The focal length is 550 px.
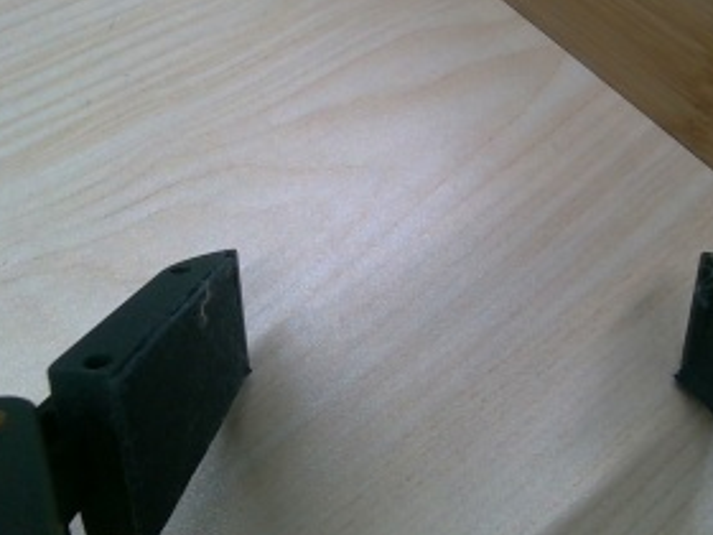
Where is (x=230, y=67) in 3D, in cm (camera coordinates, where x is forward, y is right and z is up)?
(14.0, -3.1, 5.0)

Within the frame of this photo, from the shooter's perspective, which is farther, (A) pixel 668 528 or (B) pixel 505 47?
(B) pixel 505 47

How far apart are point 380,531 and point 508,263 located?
0.05 metres

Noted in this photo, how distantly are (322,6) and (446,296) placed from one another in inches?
3.55

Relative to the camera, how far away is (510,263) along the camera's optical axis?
4.24 inches

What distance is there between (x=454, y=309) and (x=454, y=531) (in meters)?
0.04

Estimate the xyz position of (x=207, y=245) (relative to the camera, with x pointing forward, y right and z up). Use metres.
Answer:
(0.117, -0.030, 0.004)

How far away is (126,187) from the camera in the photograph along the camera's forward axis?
12.6 centimetres

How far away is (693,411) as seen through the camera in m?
0.09

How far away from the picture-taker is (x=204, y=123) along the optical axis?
0.13 meters

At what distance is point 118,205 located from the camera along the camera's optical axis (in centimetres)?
12.4

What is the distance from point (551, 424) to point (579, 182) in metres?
0.05

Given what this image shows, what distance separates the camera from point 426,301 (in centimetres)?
10.6

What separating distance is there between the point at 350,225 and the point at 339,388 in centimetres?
3.4

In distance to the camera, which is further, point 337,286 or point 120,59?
point 120,59

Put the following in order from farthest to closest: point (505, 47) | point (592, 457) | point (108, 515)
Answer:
point (505, 47) > point (592, 457) > point (108, 515)

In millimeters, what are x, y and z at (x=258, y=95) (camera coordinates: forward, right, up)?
(135, -23, 41)

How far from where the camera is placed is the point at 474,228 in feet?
0.37

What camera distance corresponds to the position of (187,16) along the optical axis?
151mm

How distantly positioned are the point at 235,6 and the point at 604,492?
5.69 inches

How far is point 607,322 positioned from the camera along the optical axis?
10.0 centimetres

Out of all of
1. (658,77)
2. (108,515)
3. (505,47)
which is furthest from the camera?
(505,47)
